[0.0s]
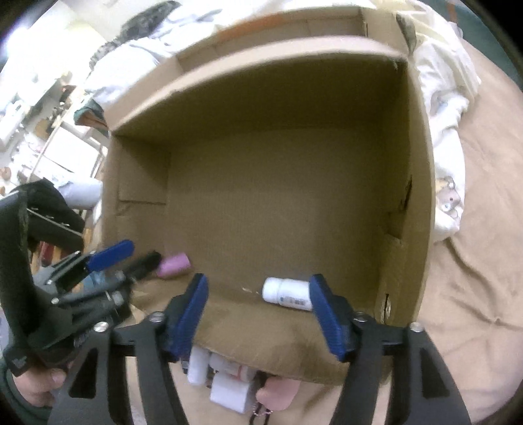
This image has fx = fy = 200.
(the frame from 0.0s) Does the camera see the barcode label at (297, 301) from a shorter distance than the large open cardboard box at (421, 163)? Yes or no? No.
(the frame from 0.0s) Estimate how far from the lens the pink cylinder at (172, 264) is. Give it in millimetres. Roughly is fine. 223
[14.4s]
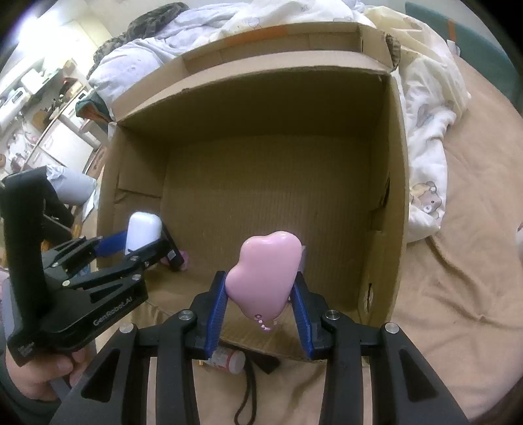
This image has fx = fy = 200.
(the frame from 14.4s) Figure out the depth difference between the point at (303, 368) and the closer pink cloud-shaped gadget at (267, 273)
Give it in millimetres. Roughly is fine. 58
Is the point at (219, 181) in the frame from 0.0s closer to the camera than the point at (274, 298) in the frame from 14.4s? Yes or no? No.
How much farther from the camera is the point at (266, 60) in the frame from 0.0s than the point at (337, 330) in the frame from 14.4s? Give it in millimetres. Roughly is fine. 21
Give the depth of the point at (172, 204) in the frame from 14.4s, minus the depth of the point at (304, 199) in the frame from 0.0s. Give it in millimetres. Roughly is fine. 76
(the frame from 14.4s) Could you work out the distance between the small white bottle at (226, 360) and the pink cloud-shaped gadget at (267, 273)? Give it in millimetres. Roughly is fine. 126
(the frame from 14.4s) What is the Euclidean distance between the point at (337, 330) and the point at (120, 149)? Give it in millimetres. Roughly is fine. 268
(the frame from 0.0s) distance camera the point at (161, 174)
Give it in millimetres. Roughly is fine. 247
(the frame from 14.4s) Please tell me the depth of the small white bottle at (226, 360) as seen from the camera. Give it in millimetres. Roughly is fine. 160
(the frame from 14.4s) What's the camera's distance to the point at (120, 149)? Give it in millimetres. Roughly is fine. 187
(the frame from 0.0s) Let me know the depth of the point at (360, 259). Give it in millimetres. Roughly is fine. 161
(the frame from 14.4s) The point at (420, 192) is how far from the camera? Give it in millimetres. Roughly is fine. 167
